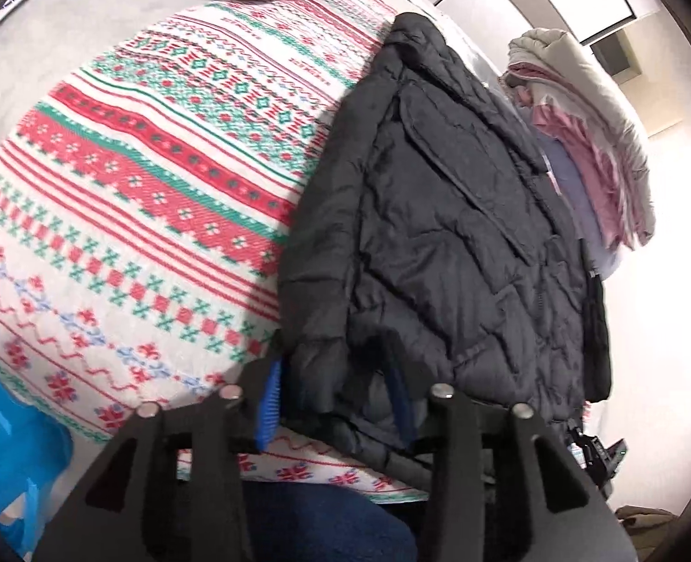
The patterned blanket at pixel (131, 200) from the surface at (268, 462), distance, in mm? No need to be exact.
roughly 139 mm
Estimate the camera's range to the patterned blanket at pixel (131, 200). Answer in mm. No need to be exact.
roughly 100 mm
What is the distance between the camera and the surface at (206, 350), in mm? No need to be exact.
roughly 110 mm
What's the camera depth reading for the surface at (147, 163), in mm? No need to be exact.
roughly 106 mm
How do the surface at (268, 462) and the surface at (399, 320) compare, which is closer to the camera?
the surface at (268, 462)
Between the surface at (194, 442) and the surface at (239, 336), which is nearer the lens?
the surface at (194, 442)
